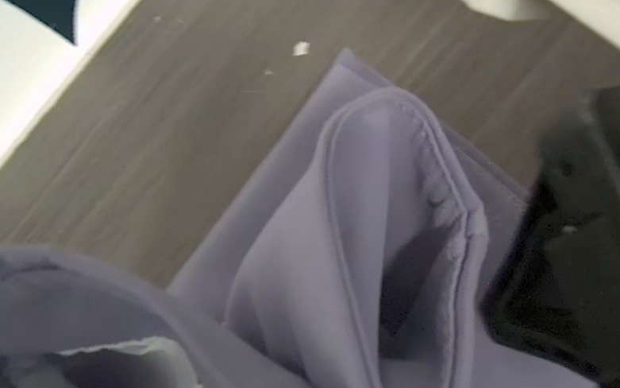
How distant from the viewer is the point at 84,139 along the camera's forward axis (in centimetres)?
32.8

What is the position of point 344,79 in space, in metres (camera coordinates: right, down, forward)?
(0.019, -0.048, 0.252)

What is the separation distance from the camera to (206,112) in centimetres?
28.9

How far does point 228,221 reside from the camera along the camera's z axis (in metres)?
0.26

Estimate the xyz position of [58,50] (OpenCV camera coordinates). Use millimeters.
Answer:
(-148, -79, 375)

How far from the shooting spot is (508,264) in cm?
16.1

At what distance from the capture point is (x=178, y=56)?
0.31 m

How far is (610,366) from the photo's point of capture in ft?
0.28

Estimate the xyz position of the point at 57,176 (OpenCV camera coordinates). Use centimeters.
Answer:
(-13.4, -0.6, 33.0)

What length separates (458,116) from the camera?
0.720 ft

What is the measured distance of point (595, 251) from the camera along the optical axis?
8.4 cm

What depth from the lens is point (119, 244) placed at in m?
0.29
